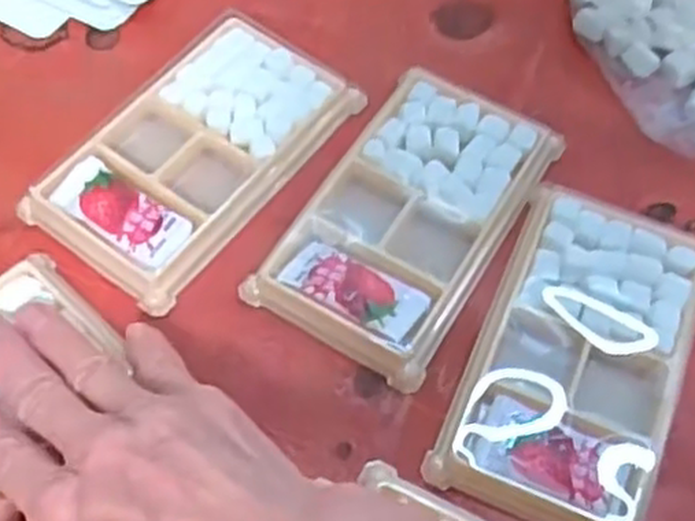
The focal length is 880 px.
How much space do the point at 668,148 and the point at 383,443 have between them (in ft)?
0.600

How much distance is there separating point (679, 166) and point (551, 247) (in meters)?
0.078

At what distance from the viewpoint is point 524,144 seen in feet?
1.238

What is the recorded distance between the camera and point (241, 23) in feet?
1.347

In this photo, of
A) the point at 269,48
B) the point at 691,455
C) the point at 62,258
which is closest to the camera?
the point at 691,455

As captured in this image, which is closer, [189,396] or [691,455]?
[189,396]

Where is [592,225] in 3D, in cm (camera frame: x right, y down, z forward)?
(10.1, -1.4, 35.9)

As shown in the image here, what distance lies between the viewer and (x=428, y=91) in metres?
0.395

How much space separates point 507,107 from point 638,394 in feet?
0.472

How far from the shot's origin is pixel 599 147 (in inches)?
15.33

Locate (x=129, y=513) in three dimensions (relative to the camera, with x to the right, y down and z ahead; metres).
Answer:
(-0.063, 0.073, 0.256)

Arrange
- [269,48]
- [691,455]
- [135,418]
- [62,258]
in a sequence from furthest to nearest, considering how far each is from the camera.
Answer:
1. [269,48]
2. [62,258]
3. [691,455]
4. [135,418]

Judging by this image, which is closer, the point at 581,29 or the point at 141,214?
the point at 141,214

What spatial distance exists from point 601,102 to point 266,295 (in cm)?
18.0

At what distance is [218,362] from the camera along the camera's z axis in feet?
1.113

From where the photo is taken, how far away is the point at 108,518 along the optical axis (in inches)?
10.16

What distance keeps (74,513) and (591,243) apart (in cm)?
21.8

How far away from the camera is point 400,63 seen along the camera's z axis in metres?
0.413

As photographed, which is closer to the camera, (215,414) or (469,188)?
(215,414)

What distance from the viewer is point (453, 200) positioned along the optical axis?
364 millimetres

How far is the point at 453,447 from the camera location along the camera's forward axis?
1.040 ft

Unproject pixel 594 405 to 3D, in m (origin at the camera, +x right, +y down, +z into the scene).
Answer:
(0.092, 0.054, 0.325)

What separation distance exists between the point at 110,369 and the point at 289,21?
0.202 meters
